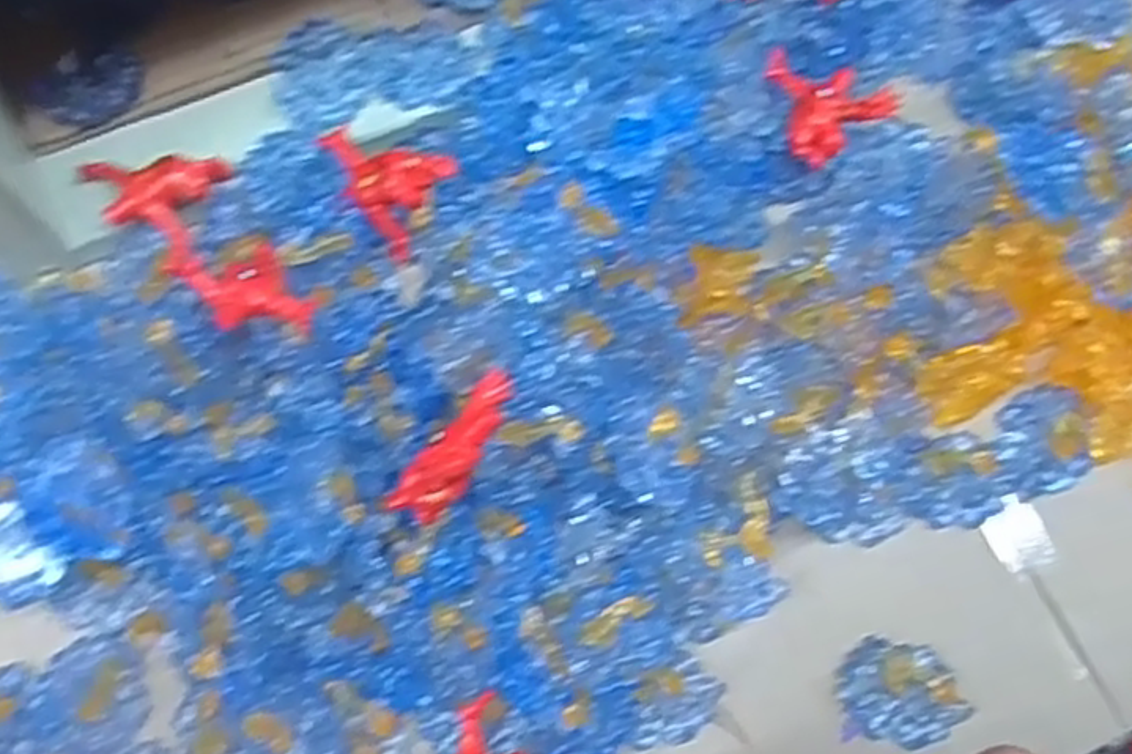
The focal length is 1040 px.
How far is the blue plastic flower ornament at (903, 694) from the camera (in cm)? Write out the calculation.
Endpoints: (836, 704), (971, 704)
Actual span ≈ 4.2 cm
Span in the image = 971 − 836 = 135 px
Depth = focal length × actual span / span in the image = 1040 × 4.2 / 135 = 32.4 cm
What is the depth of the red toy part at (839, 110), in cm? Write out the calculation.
Endpoints: (768, 57), (898, 110)
Actual span ≈ 4.9 cm
Span in the image = √((898 − 768)² + (110 − 57)²) = 140 px
Depth = focal length × actual span / span in the image = 1040 × 4.9 / 140 = 36.4 cm
